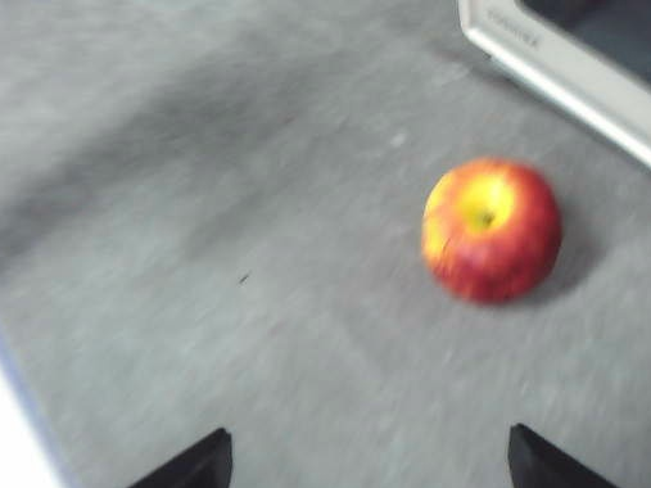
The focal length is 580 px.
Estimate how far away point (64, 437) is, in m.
0.36
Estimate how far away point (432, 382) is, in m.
0.32
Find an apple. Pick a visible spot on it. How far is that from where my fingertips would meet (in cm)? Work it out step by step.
Where the fingertips would meet: pixel (374, 445), depth ≈ 12.3 cm
Apple: pixel (492, 225), depth ≈ 28.3 cm
Forward = object depth − fingertip depth = 28.3 − 12.3 = 16.0 cm
Right of the fingertips ≈ 5.9 cm
Down from the fingertips ≈ -6.9 cm
Distance = √(forward² + right² + down²) = √(16.0² + 5.9² + (-6.9)²) = 18.4 cm
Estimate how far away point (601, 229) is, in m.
0.33
